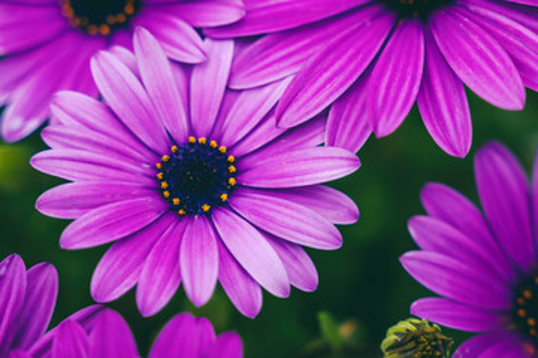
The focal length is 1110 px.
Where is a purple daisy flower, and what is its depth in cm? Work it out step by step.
Position in the image: (189, 181)
Opposite edges: (51, 124), (338, 243)
Span in pixels = √((338 − 51)² + (243 − 124)²) = 311 px
Actual span ≈ 5.2 cm
Distance = focal length × actual span / span in pixels = 1110 × 5.2 / 311 = 18.6 cm
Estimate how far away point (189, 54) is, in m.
0.191
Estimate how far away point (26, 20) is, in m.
0.212
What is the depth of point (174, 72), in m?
0.193
